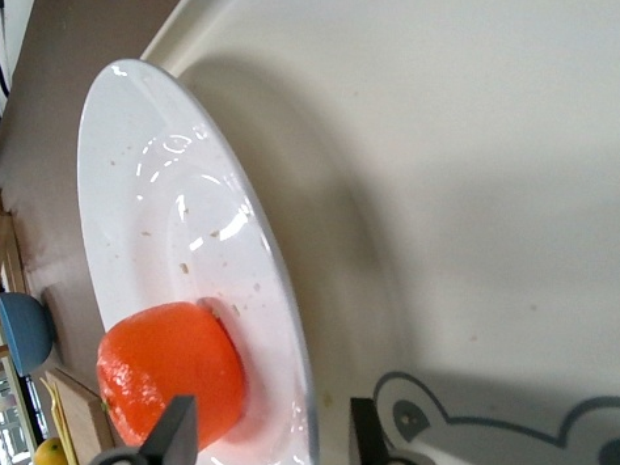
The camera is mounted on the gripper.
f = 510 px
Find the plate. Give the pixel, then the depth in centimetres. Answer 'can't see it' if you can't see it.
(174, 224), 26.1 cm
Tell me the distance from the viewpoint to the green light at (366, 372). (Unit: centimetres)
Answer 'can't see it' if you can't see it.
can't see it
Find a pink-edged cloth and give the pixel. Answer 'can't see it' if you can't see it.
can't see it
